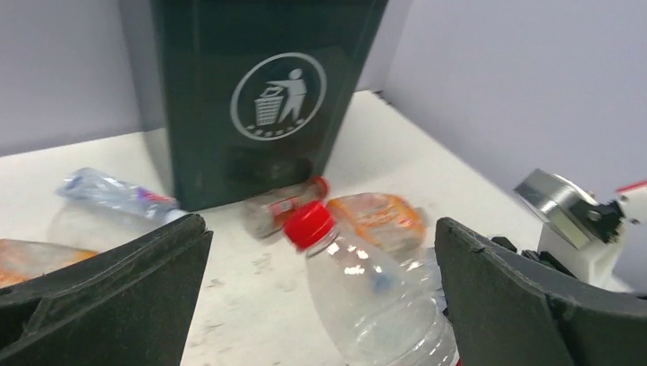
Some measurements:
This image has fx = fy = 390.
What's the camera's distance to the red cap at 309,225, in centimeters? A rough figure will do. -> 23cm
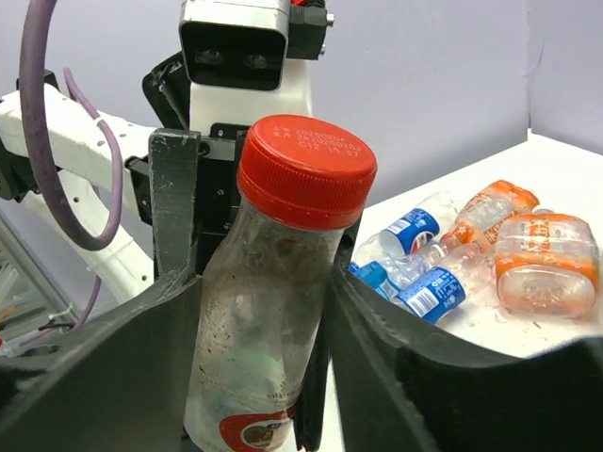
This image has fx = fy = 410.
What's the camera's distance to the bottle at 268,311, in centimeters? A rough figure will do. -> 13cm
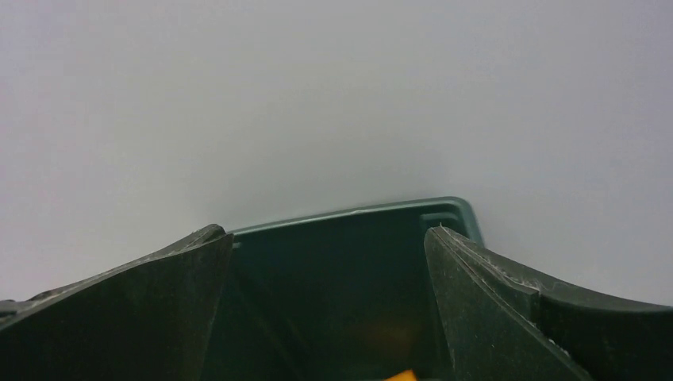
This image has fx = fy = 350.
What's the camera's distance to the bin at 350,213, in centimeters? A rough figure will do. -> 38cm
